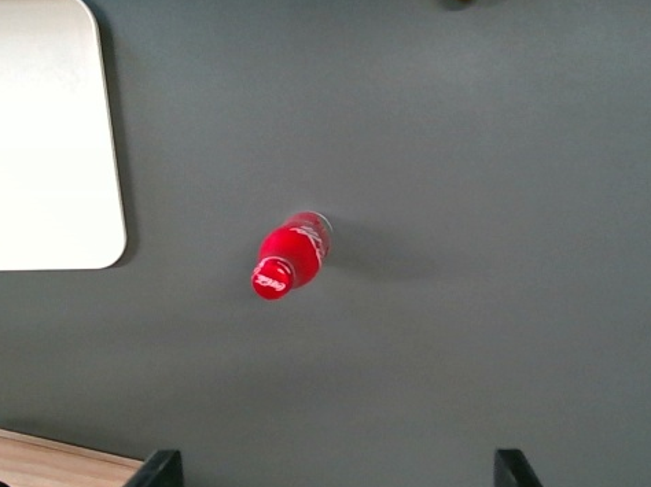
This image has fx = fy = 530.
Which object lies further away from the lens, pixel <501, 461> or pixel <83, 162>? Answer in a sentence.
Comparing pixel <501, 461> with pixel <83, 162>, the object at greater depth is pixel <83, 162>.
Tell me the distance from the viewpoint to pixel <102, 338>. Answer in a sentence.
The camera sees pixel <102, 338> at a depth of 23.3 in.
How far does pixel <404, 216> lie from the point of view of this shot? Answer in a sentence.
From where the picture was taken, pixel <404, 216> is about 21.3 in away.
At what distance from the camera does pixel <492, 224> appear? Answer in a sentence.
The camera depth at pixel <492, 224> is 21.0 in.
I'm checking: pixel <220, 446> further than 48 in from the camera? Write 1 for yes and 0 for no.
0
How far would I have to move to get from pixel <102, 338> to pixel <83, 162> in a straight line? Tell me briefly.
Straight-line distance, pixel <102, 338> to pixel <83, 162>: 7.4 in.
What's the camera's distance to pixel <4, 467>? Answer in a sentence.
Relative to the camera, pixel <4, 467> sits at a depth of 22.3 in.
